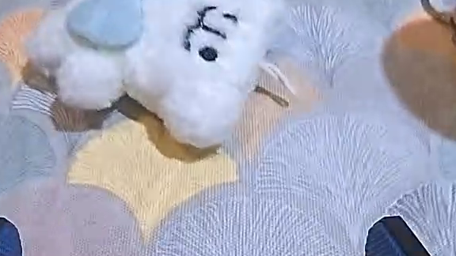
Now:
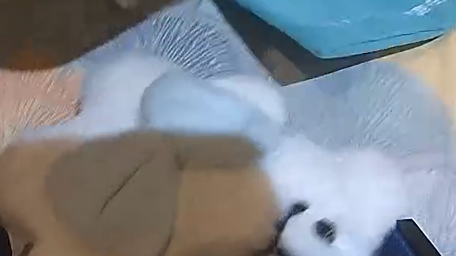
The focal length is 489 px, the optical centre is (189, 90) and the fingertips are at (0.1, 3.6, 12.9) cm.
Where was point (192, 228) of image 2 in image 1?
[154, 21]
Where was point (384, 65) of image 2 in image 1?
out of view
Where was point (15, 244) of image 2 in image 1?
[49, 70]
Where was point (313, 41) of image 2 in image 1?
out of view
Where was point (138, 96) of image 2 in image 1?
out of view
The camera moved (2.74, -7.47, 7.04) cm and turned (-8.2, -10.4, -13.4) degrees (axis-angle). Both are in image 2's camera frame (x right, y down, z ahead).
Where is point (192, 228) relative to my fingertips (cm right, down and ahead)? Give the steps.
Match in image 1: (154, 21)
Lens distortion: small
With the camera's turn undone = (154, 21) rotated by (8.2, 10.4, 13.4) degrees = (269, -49)
Shift in y = -49 - 228 = -277 px
Pixels from centre = -49 - 90 = -139 px
Depth = (focal length · move down - pixels from centre · move ahead) / shift = (489 · (-7.47) - (-139) · 7.04) / (-277) = (-3652.83 - (-978.56)) / (-277) = -2674.27 / (-277) = 9.7 cm
Right of the camera = (x - centre x) · depth / focal length = (192 - 189) · 9.7 / 489 = 0.1 cm
Down from the camera = (y - centre y) · depth / focal length = (228 - 90) · 9.7 / 489 = 2.7 cm
From the fingertips = (right, down, depth) - fingertips = (0.1, 2.7, 9.7) - (0.1, 3.6, 12.9) = (0.0, -0.9, -3.2) cm
If I closed now, would that point be between the fingertips? maybe
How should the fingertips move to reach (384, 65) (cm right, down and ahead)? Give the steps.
Match in image 1: out of view, so can't triangulate
Depth by eye ≈ 15.2 cm
Right of the camera ≈ 6.4 cm
Down from the camera ≈ -0.8 cm
From the fingertips = (right, down, depth) - fingertips = (6.4, -0.8, 15.2) - (0.1, 3.6, 12.9) = (6.3, -4.4, 2.3) cm
If I closed now, would that point be between the fingertips? no
